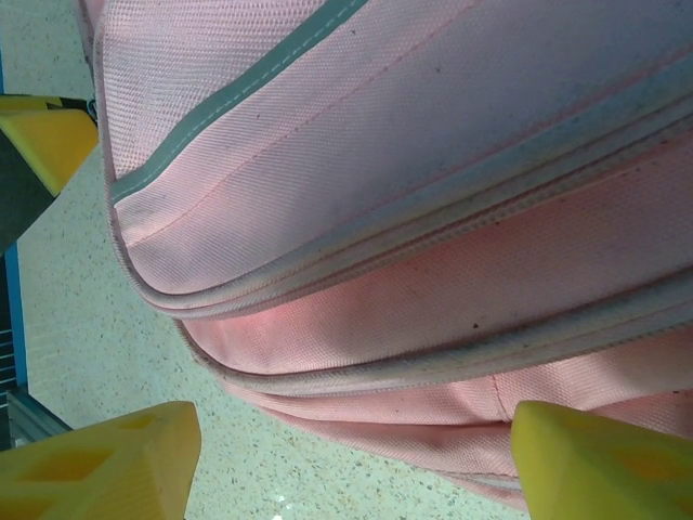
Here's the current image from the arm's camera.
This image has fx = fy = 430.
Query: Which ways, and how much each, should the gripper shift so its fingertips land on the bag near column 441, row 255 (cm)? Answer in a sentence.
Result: The move is 2.0 cm to the right, 3.0 cm up and 2.2 cm forward.
